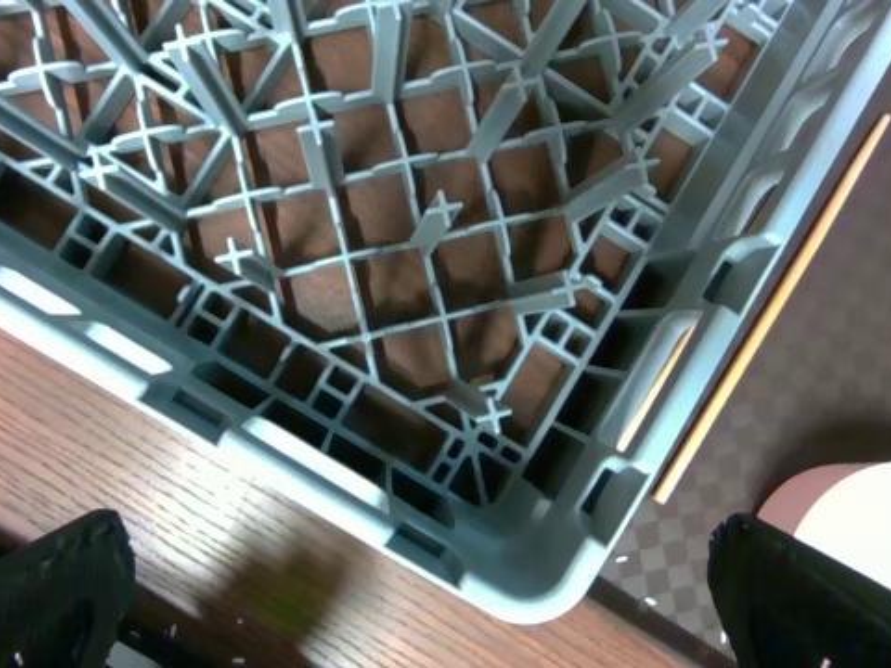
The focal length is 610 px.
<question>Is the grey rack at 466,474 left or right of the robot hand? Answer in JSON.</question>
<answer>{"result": "right"}</answer>
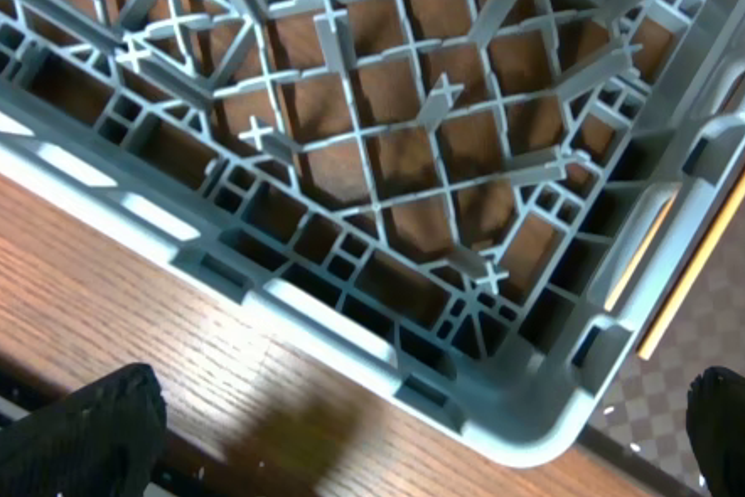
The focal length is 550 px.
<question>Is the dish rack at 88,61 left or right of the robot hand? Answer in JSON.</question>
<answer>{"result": "left"}</answer>
